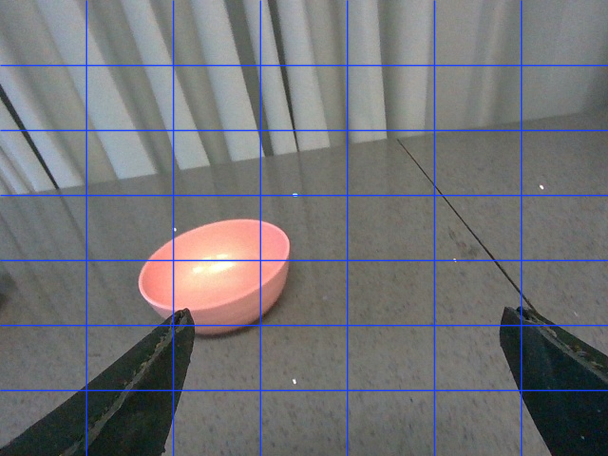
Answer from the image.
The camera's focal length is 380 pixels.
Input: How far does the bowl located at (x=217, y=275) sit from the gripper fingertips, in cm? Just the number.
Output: 31.3
